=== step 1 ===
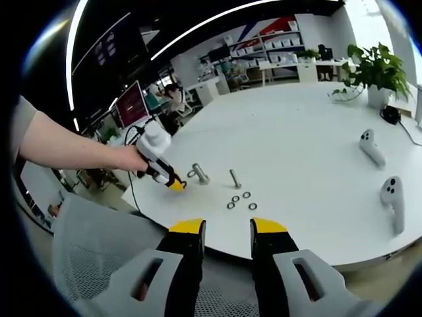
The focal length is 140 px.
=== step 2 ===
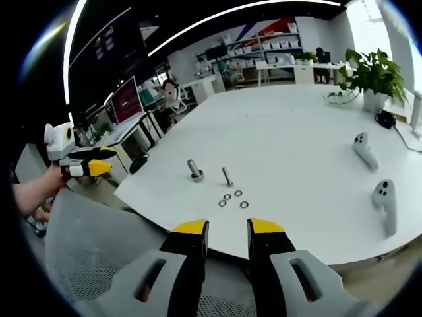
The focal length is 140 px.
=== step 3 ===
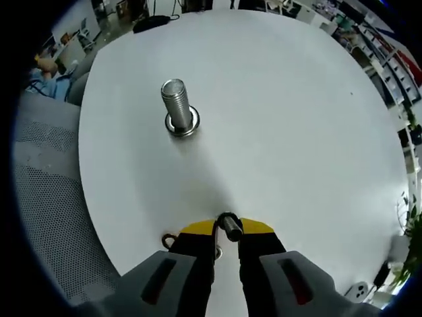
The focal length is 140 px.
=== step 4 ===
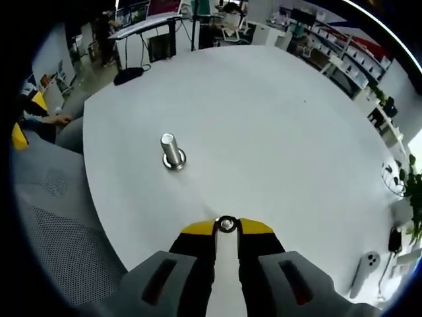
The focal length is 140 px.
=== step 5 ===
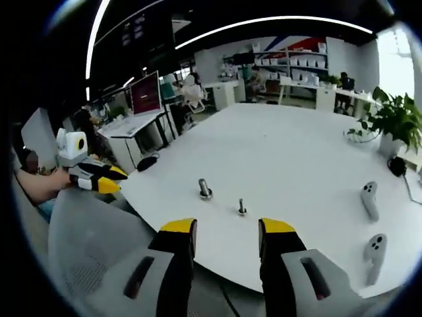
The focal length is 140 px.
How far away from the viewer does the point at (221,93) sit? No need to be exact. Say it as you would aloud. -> Three hundred forty-one centimetres
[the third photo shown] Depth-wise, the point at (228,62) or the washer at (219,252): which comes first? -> The washer at (219,252)
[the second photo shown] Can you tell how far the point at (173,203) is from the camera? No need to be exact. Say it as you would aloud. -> Thirty-six centimetres
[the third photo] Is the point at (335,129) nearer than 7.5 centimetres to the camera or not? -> No
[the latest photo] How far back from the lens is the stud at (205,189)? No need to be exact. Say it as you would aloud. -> Thirty-eight centimetres
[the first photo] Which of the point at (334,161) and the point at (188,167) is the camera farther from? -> The point at (188,167)
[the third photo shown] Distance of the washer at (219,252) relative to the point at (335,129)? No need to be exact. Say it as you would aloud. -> Twenty-six centimetres
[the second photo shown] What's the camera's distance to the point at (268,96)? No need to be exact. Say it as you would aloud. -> Eighty centimetres
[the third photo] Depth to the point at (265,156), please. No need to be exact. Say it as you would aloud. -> Fifteen centimetres
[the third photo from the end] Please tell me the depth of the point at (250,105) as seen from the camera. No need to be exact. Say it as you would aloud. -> Seventeen centimetres
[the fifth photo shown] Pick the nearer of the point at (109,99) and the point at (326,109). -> The point at (326,109)
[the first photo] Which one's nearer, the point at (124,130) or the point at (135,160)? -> The point at (135,160)
